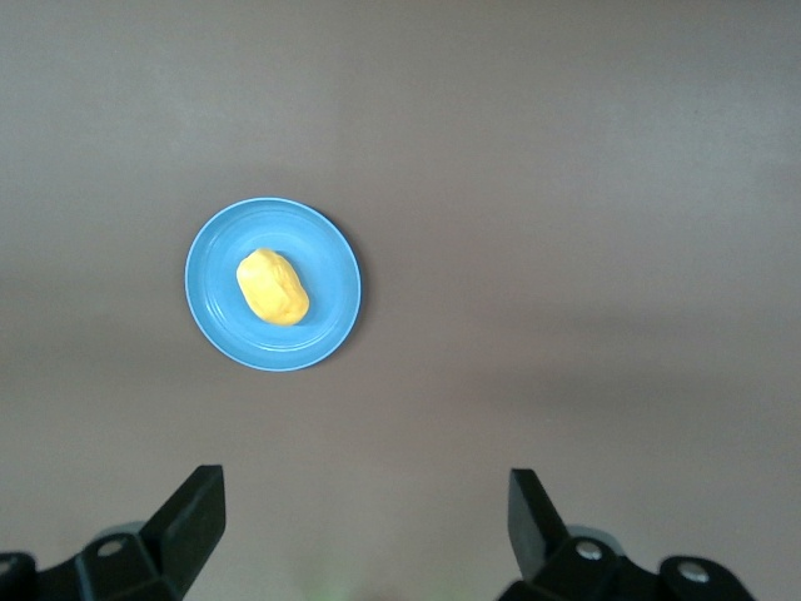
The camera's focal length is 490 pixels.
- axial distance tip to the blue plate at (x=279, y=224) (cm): 39.7
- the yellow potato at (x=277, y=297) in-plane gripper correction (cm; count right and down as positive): (-12.1, -2.4)
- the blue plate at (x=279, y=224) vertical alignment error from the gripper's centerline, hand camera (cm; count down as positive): -10.2
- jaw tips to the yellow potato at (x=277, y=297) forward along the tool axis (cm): 36.0
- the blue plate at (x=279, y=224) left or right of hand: left
